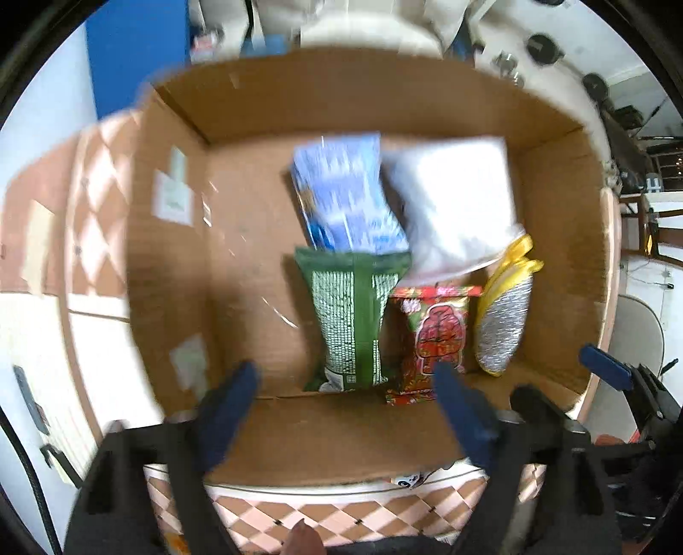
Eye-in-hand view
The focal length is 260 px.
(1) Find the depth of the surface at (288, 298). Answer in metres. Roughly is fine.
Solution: ~0.22 metres
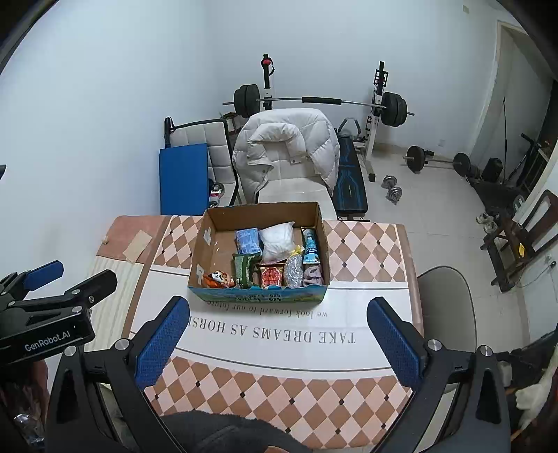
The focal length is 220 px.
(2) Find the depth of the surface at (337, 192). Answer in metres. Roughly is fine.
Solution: ~1.57 metres
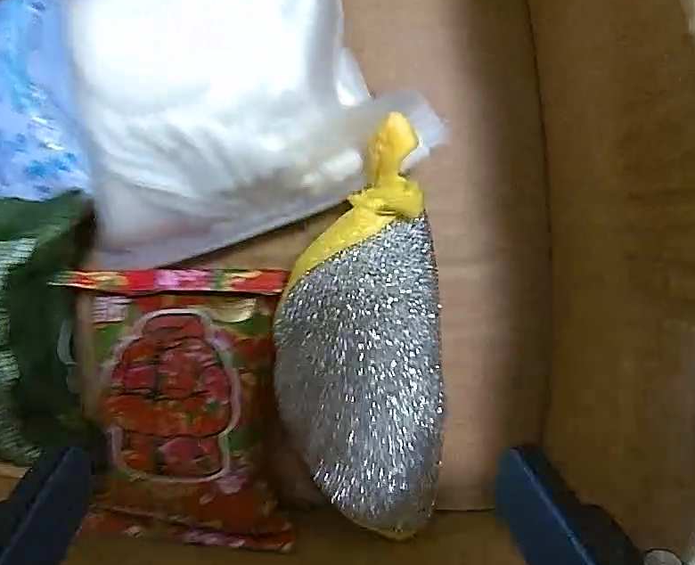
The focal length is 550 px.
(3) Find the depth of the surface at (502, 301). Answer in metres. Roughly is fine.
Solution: ~0.18 metres
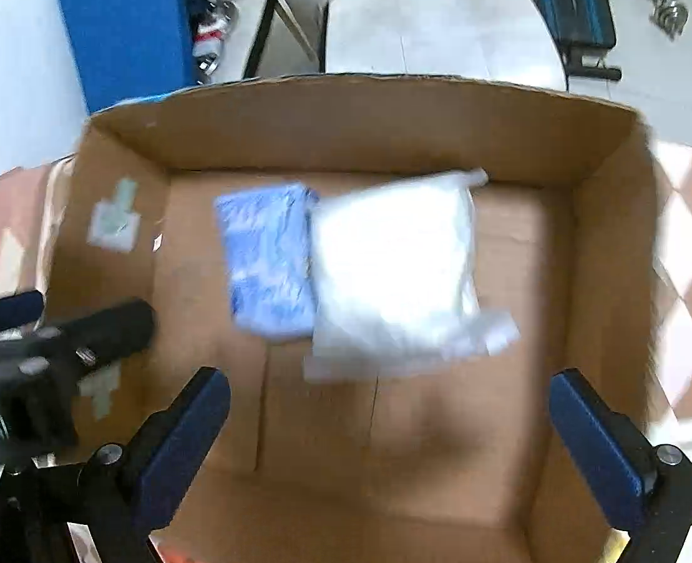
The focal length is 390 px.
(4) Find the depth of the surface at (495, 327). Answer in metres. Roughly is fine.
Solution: ~0.21 metres
